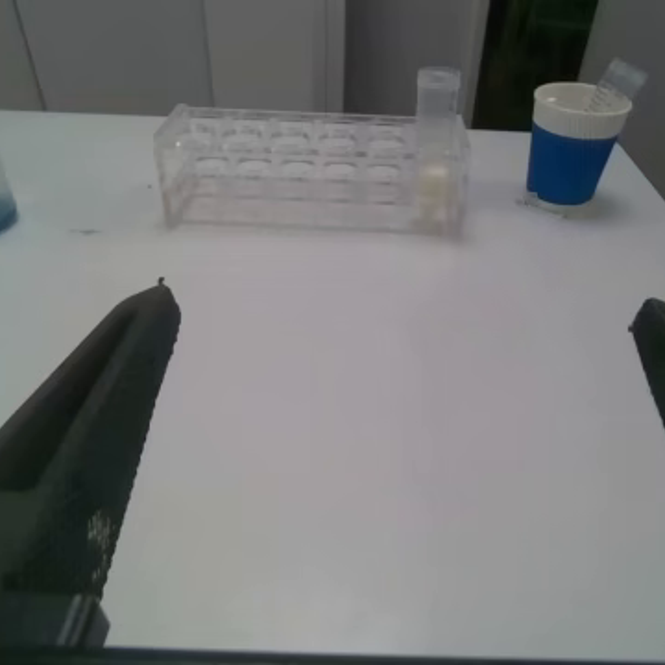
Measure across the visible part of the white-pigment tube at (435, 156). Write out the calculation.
True size ≈ 11.1 cm
Opposite edges: (432, 221), (440, 68)
Size in the image = √((440 − 432)² + (221 − 68)²) = 153 px
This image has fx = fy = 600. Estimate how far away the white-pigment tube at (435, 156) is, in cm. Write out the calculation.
Depth = focal length × true size / size in the image = 600 × 11.1 / 153 = 43.5 cm
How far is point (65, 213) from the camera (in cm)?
49.7
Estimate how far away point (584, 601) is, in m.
0.254
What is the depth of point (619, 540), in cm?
27.6
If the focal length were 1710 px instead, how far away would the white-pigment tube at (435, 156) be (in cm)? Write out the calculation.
Depth = focal length × true size / size in the image = 1710 × 11.1 / 153 = 124.1 cm
